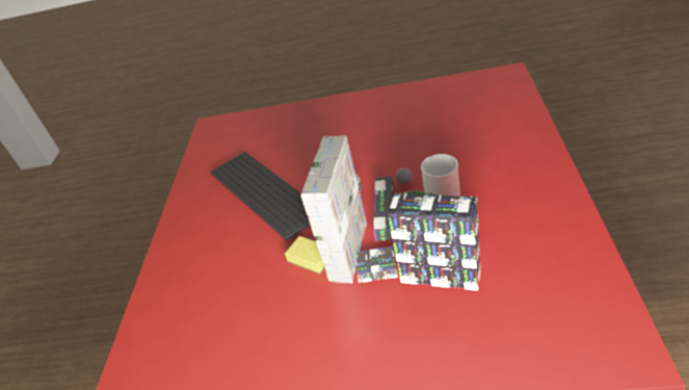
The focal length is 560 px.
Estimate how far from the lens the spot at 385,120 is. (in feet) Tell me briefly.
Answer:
I'd say 5.7 feet.
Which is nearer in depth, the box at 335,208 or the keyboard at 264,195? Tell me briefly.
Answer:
The box is the nearer one.
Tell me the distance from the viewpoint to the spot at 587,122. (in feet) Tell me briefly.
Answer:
Roughly 8.4 feet.
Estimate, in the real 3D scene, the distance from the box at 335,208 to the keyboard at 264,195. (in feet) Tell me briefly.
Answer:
Approximately 1.5 feet.
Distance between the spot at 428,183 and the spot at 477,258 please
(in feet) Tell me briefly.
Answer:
Estimated: 0.8 feet.
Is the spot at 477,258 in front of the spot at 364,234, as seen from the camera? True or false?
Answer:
True.
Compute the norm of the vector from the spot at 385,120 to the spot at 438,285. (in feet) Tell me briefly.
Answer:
About 2.3 feet apart.
